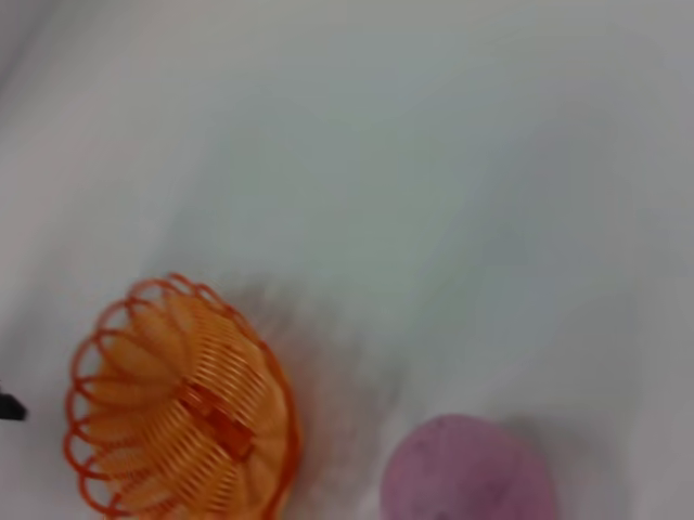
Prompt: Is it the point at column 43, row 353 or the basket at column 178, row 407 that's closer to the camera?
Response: The basket at column 178, row 407.

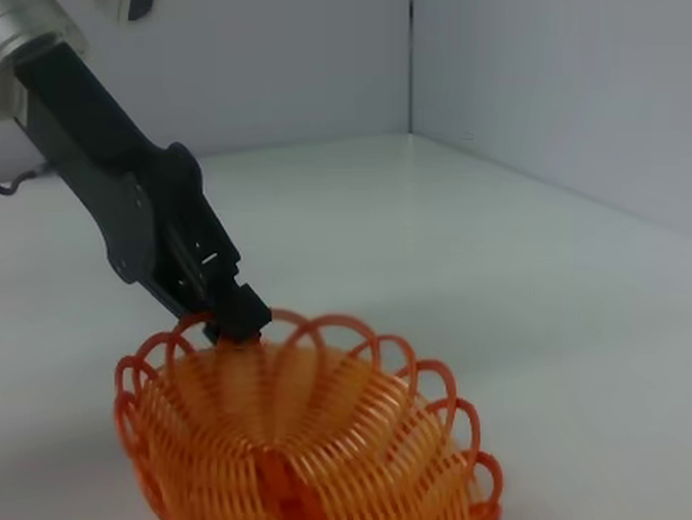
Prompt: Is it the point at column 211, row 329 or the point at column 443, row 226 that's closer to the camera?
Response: The point at column 211, row 329.

